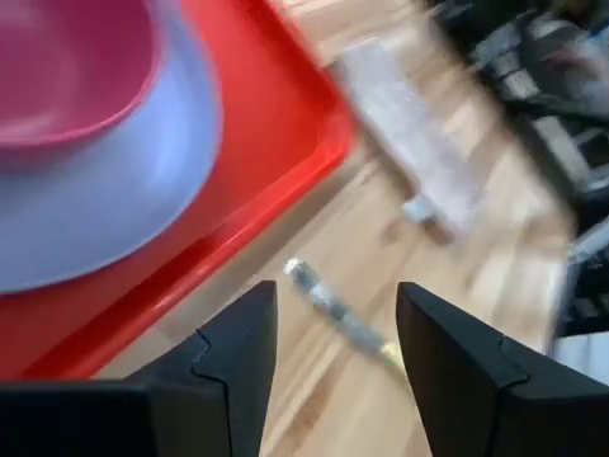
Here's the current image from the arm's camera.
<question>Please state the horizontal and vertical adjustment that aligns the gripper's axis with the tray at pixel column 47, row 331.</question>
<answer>left: 14.5 centimeters / down: 6.6 centimeters</answer>
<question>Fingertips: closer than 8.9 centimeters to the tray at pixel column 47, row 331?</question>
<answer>no</answer>
